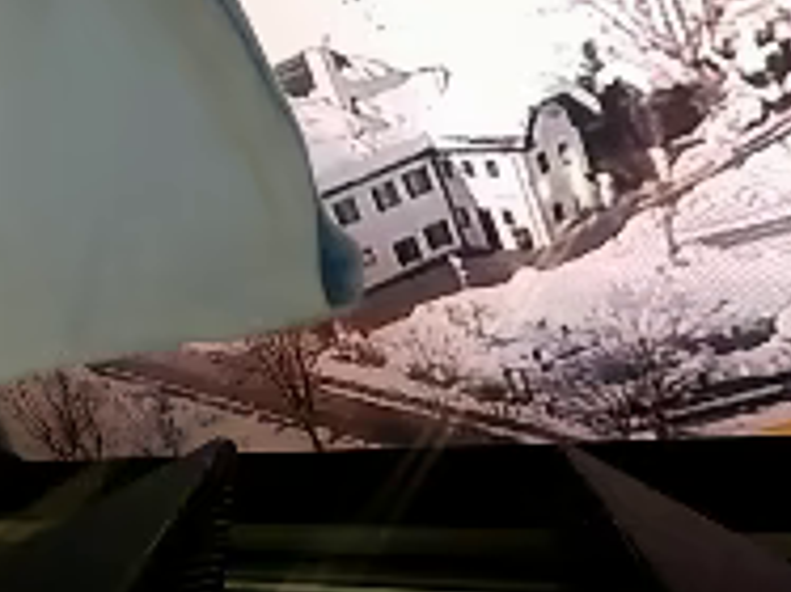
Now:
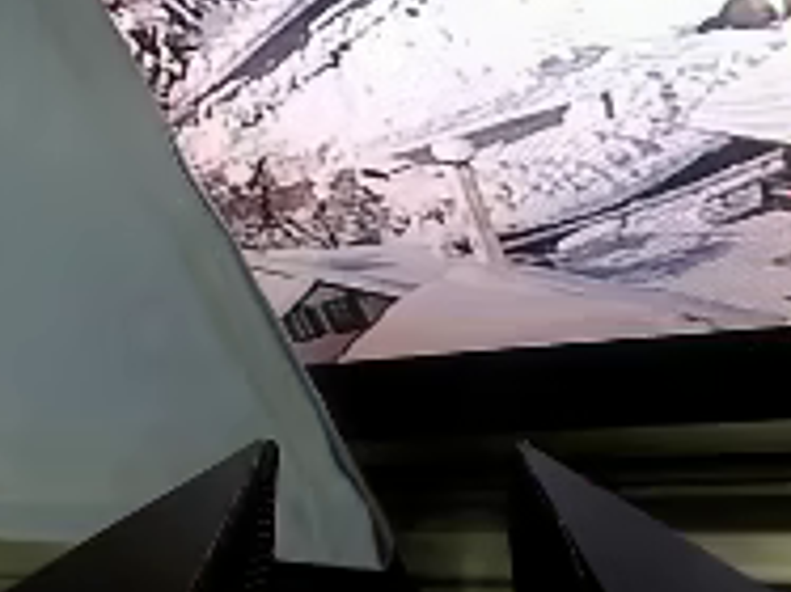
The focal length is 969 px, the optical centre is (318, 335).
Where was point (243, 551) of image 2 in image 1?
on the gripper
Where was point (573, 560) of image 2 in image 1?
on the gripper
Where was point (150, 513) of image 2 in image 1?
on the gripper
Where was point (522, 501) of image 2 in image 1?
on the gripper
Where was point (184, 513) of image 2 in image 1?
on the gripper
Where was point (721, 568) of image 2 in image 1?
on the gripper
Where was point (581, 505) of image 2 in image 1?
on the gripper
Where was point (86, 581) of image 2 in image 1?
on the gripper
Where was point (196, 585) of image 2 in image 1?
on the gripper
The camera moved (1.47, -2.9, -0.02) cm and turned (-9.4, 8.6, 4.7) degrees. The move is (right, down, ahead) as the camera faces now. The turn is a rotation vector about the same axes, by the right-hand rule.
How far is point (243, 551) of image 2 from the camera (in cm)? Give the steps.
In image 1: it moves with the camera, so can't triangulate
Depth by eye ~ 14.4 cm
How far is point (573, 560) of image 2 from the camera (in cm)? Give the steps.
In image 1: it moves with the camera, so can't triangulate
Depth by eye ~ 13.0 cm
